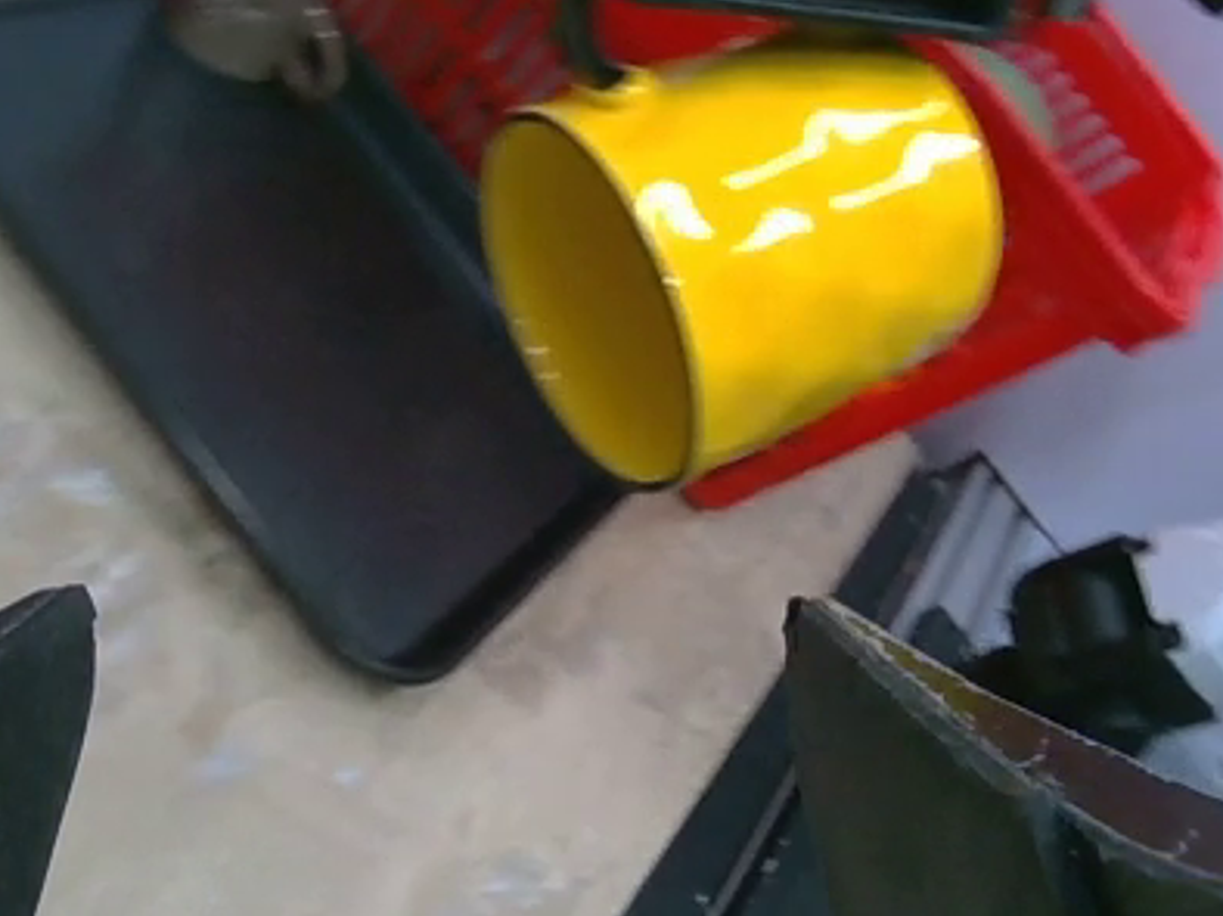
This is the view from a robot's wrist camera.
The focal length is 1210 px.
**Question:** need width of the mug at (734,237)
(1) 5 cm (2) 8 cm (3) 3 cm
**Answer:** (2) 8 cm

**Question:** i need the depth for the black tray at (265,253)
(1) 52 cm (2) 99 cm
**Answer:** (1) 52 cm

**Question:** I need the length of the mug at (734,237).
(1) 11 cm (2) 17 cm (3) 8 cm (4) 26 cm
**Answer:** (1) 11 cm

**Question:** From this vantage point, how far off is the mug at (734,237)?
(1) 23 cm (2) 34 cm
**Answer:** (1) 23 cm

